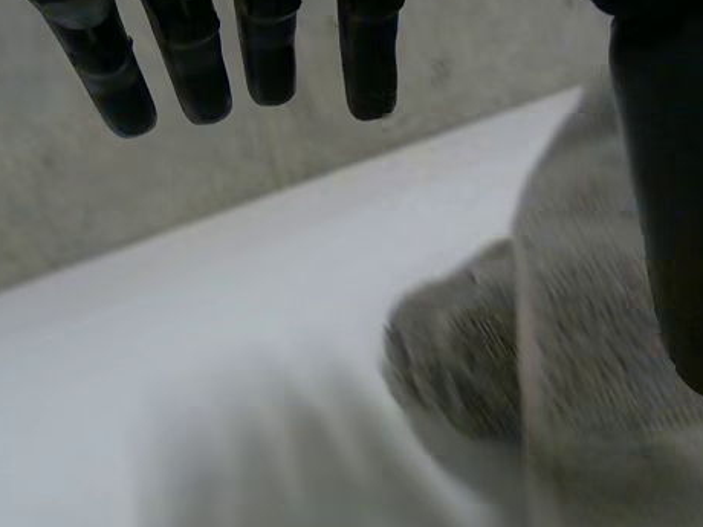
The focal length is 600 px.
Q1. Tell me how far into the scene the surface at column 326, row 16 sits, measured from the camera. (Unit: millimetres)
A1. 632 mm

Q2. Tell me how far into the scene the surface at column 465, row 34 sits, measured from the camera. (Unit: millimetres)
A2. 696 mm

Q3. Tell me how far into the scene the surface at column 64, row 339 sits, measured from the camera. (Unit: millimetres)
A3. 468 mm

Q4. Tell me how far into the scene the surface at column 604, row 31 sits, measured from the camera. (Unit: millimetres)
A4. 768 mm

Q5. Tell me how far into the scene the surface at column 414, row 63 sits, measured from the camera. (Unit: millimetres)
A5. 682 mm

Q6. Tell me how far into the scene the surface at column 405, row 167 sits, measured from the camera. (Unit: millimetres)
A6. 641 mm

